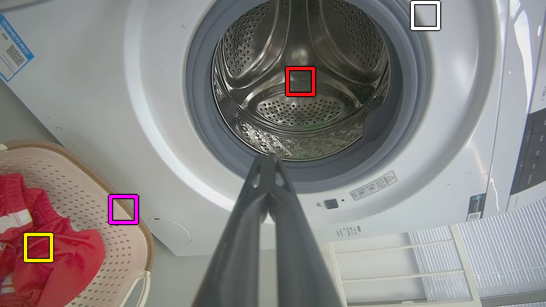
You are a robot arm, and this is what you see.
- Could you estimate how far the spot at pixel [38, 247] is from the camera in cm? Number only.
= 29.0
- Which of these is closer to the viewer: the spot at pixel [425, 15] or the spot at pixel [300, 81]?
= spot at pixel [425, 15]
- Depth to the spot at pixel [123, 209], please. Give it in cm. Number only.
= 37.4
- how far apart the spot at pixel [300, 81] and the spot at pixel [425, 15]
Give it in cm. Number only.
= 45.6
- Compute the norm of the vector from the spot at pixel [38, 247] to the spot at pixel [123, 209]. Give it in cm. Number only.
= 12.0
